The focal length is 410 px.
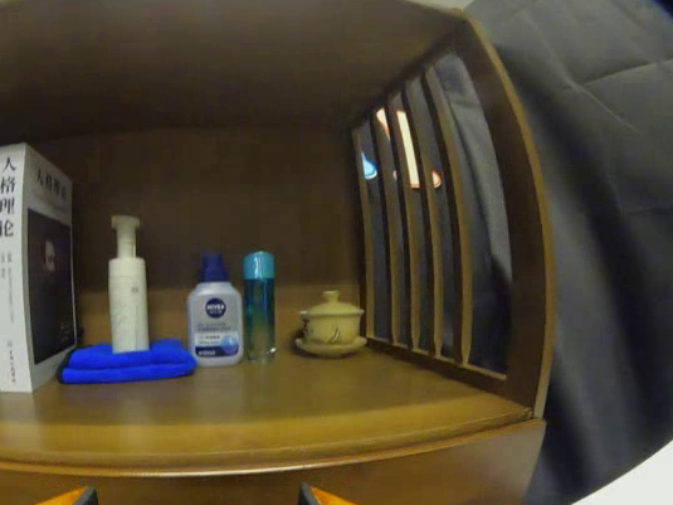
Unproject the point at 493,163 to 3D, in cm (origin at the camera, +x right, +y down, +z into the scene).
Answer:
(49.1, -32.3, 116.9)

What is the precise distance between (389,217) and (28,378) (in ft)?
1.458

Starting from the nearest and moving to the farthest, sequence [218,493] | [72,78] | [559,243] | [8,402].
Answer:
[218,493], [8,402], [72,78], [559,243]

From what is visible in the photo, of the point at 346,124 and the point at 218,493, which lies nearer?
the point at 218,493

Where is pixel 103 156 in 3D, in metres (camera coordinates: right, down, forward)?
(-0.317, -0.174, 0.515)

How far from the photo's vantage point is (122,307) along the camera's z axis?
15.65 inches

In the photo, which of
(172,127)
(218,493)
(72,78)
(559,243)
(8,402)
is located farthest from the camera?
(559,243)

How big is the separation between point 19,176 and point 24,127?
21.5 centimetres

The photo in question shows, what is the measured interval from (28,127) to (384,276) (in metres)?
0.542

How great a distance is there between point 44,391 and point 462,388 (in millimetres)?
370

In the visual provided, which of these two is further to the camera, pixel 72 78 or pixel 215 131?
pixel 215 131

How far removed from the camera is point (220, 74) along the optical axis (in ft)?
1.392

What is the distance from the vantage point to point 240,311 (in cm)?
44.1

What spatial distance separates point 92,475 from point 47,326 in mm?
244

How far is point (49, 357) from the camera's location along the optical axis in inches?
12.56

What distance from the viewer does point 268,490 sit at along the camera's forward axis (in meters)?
0.184

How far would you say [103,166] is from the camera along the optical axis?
1.681 feet

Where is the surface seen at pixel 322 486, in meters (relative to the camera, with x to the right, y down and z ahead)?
(0.001, 0.145, 0.194)

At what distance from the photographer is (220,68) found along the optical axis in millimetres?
411

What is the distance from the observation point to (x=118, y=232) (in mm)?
426

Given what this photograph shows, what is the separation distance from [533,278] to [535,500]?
0.932 metres

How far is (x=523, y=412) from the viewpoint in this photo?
0.859 ft

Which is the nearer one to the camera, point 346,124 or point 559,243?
point 346,124
